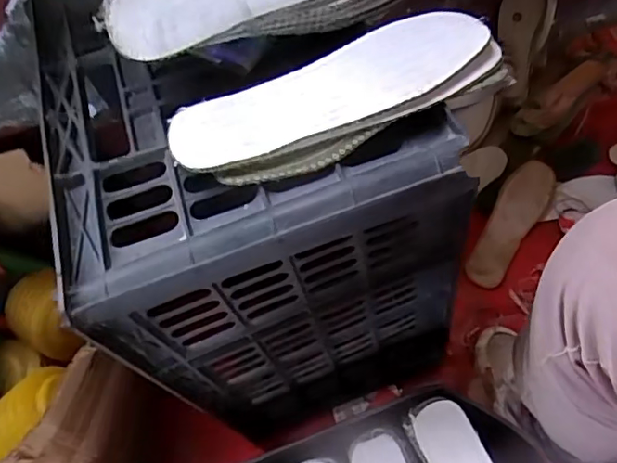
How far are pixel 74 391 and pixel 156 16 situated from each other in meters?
0.357

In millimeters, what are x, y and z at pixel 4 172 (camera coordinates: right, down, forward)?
(-368, -74, 708)

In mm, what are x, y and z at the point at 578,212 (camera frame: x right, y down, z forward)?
(424, -31, 811)

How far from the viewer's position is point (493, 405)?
0.683 metres

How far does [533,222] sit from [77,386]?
2.121ft

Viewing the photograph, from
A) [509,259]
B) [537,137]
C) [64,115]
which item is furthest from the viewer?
[537,137]

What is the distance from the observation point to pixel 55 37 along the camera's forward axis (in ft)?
1.614

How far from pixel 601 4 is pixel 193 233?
1022 millimetres

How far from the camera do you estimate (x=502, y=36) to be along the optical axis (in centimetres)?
88.5

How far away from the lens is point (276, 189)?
36.6cm

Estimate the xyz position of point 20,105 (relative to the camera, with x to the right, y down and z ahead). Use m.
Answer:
(-0.345, -0.155, 0.699)

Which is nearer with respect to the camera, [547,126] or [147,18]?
[147,18]

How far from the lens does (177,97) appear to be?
0.417 metres

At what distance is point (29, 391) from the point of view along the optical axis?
60.6cm

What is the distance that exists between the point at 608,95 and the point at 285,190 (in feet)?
2.581

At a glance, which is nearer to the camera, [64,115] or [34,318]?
[64,115]

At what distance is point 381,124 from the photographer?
1.192ft

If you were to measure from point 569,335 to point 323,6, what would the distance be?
28.7cm

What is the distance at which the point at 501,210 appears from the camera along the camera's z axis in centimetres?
81.8

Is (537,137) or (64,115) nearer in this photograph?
(64,115)

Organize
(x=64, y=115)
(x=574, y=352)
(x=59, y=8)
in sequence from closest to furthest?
(x=574, y=352) → (x=64, y=115) → (x=59, y=8)

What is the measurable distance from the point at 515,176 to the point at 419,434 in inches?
18.50

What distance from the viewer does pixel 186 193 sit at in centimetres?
37.5
